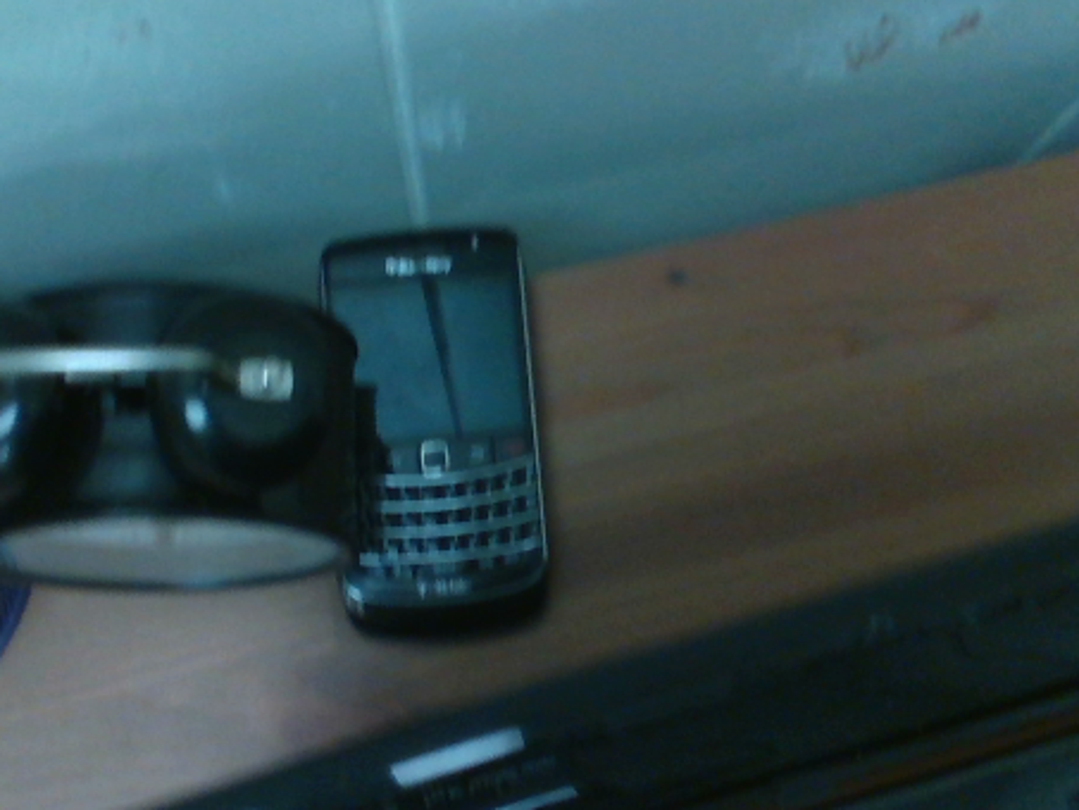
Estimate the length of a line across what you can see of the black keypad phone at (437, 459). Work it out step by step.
True span ~ 9.7 cm
Endpoints: (419, 233), (449, 608)
Span in the image = sqrt((449 - 419)**2 + (608 - 233)**2) = 376 px
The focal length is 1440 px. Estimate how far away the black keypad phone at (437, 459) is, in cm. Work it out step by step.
Depth = focal length * true span / span in the image = 1440 * 9.7 / 376 = 37.1 cm
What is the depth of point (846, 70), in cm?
37.2
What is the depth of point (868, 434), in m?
0.377
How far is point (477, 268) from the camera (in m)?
0.376
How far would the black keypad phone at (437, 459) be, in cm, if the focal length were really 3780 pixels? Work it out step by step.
Depth = focal length * true span / span in the image = 3780 * 9.7 / 376 = 97.5 cm
